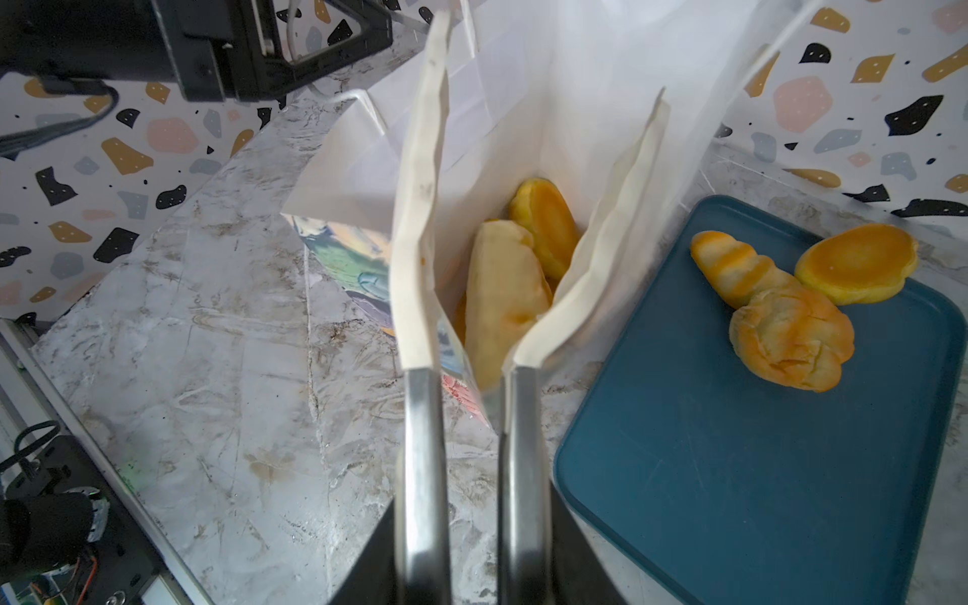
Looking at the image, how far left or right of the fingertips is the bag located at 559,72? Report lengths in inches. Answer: Right 2.3 inches.
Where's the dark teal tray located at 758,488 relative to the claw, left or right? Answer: Right.
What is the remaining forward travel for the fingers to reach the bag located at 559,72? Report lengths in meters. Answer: 0.203 meters.
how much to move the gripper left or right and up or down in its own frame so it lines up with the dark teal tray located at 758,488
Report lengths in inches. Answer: Right 10.1 inches / down 7.5 inches.
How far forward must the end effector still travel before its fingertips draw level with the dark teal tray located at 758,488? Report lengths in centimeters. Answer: 13.5 centimeters.
